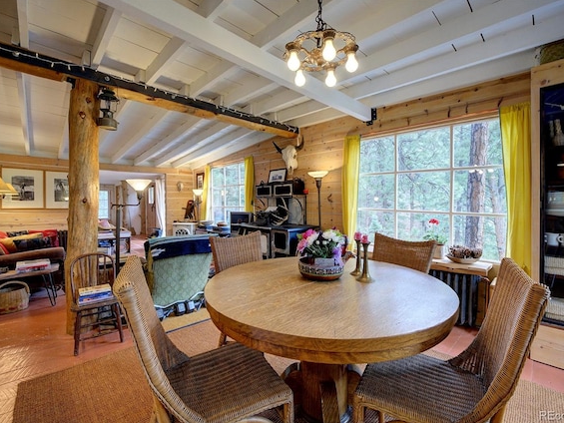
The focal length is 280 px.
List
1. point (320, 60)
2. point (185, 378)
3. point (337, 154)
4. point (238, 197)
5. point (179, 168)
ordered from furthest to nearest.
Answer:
point (179, 168)
point (238, 197)
point (337, 154)
point (320, 60)
point (185, 378)

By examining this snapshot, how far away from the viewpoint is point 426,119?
10.6 feet

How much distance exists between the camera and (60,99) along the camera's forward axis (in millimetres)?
3652

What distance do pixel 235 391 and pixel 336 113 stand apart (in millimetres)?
3661

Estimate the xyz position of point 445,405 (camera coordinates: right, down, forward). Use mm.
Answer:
(624, 739, 1043)

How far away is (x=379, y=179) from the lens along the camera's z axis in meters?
3.75

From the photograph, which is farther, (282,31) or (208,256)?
(208,256)

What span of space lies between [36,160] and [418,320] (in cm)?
815

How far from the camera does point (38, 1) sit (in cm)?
198

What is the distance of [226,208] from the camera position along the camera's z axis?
6897 mm

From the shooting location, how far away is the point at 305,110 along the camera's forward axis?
156 inches

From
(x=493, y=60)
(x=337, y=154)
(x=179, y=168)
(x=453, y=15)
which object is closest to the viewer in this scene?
(x=453, y=15)

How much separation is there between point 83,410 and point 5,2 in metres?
2.83

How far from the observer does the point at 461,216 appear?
10.1 feet

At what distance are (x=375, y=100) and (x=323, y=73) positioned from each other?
88cm

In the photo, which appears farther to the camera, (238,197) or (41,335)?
(238,197)

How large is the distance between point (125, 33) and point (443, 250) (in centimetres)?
370

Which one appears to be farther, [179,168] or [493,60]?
[179,168]

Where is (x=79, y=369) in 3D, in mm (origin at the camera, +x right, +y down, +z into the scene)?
(-1541, 1205, 2113)

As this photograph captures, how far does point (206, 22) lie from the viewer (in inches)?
76.7

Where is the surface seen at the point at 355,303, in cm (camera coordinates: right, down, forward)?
(34, 42, 124)

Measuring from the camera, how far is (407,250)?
218cm

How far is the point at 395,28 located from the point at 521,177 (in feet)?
5.80
